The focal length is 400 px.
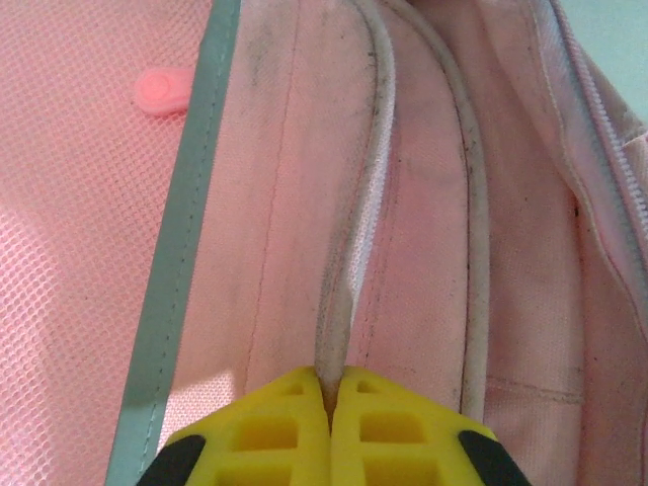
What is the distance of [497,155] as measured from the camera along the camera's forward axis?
0.418 ft

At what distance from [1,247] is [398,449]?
121 mm

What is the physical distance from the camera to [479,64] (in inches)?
5.01

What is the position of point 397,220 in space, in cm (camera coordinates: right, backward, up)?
(2.2, -12.0, 0.6)

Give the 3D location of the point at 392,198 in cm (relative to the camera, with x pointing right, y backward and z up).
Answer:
(2.0, -12.0, 1.3)

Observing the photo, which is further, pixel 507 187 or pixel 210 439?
pixel 507 187

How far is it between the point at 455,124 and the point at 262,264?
74 mm

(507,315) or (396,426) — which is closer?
(396,426)

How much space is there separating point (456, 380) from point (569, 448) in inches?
1.53

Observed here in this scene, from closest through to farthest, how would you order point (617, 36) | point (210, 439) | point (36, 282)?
point (210, 439) < point (36, 282) < point (617, 36)

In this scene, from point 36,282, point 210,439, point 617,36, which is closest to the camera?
point 210,439

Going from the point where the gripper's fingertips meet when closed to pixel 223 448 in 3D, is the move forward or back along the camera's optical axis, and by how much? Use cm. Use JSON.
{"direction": "back", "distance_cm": 3.3}

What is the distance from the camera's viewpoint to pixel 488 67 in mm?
125

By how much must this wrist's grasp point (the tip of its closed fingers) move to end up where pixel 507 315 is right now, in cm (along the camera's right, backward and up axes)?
(5.4, -2.7, 1.2)

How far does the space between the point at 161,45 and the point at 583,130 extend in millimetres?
122

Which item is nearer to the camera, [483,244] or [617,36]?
[483,244]

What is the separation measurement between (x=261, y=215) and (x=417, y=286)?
0.050m

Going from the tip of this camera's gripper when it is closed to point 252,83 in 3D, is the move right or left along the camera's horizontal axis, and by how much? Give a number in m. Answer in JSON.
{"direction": "left", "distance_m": 0.023}

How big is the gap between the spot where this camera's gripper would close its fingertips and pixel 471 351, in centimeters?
4.4

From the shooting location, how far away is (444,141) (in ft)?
0.404

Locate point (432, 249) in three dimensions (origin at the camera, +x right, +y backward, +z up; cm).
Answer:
(3.2, -11.8, -0.3)

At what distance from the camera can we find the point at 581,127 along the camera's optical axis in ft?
0.322

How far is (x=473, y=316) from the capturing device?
0.114m

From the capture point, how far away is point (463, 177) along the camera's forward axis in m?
0.121

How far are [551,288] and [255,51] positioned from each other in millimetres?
114

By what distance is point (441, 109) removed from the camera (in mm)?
125

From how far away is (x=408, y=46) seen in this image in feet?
0.431
